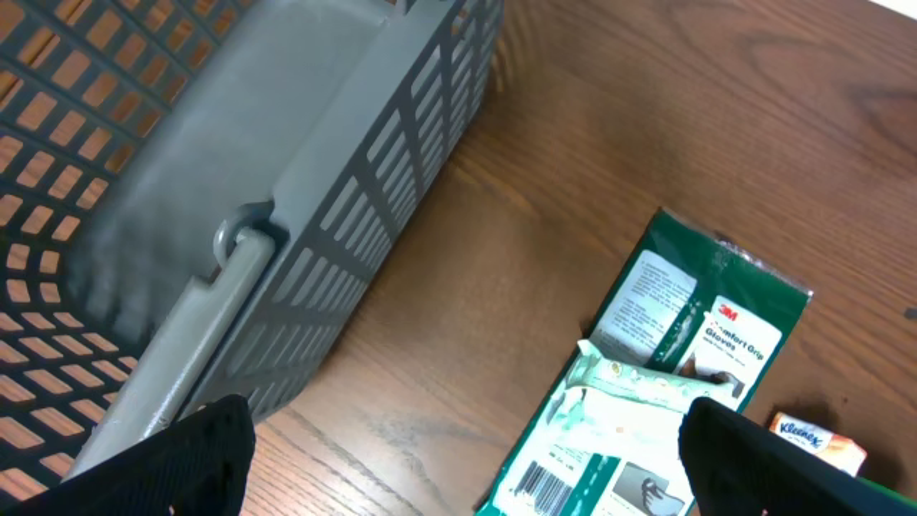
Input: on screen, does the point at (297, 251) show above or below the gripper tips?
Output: The point at (297, 251) appears above the gripper tips in the frame.
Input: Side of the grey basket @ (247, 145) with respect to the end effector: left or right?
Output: Looks like left.
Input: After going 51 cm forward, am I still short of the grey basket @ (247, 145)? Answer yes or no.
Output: no
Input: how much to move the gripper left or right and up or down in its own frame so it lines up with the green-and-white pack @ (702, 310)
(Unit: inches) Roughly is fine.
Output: Aligning the claw with the green-and-white pack @ (702, 310) in gripper coordinates takes 8 in right and 5 in down.
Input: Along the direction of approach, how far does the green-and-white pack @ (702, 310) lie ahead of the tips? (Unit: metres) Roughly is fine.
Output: 0.25 m ahead.
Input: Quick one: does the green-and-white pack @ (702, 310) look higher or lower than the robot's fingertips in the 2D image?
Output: In the 2D image, the green-and-white pack @ (702, 310) appears higher than the robot's fingertips.
